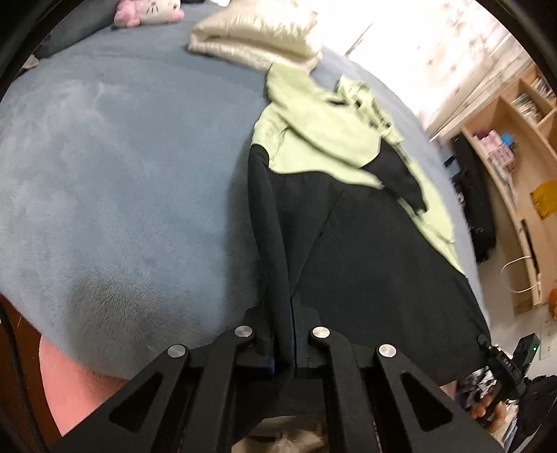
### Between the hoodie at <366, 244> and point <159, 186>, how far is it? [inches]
8.8 in

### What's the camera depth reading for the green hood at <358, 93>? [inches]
20.0 in

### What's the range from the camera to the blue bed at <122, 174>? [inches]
5.8 in

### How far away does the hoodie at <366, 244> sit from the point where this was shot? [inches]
9.3 in

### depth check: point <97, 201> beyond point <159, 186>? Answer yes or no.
no

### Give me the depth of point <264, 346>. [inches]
2.8 in

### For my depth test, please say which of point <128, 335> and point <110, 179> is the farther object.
point <110, 179>

